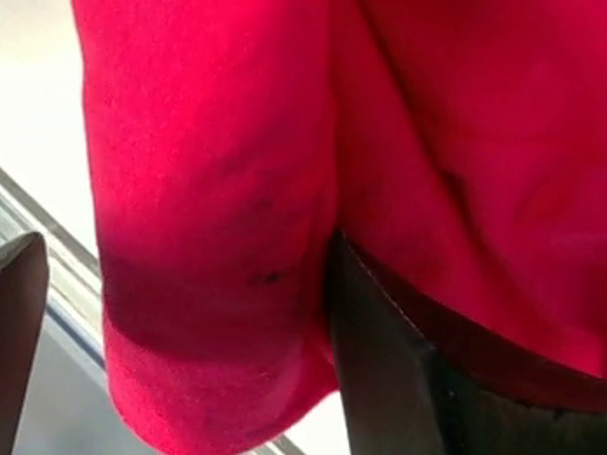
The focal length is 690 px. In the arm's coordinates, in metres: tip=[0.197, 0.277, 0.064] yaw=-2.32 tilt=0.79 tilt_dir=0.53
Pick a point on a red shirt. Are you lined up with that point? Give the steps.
Red shirt: pixel (368, 13)
Where the gripper would land, going straight down: (183, 250)
Gap right in the picture ≈ 0.013 m
Gap up in the picture ≈ 0.046 m
Picture right, in the arm's axes = (cos(yaw), sin(yaw)) = (cos(-2.32), sin(-2.32)) = (-0.681, -0.732)
Picture up, in the arm's axes = (-sin(yaw), cos(yaw)) = (0.732, -0.681)
Move = gap right · picture right + gap up · picture up = 0.013 · (-0.681, -0.732) + 0.046 · (0.732, -0.681) = (0.025, -0.041) m
New position = tip + move = (0.197, 0.277) + (0.025, -0.041) = (0.222, 0.236) m
Length of the move = √(0.025² + (-0.041)²) = 0.048 m
Lined up (within 0.02 m)? 0.048 ≥ 0.02, so no
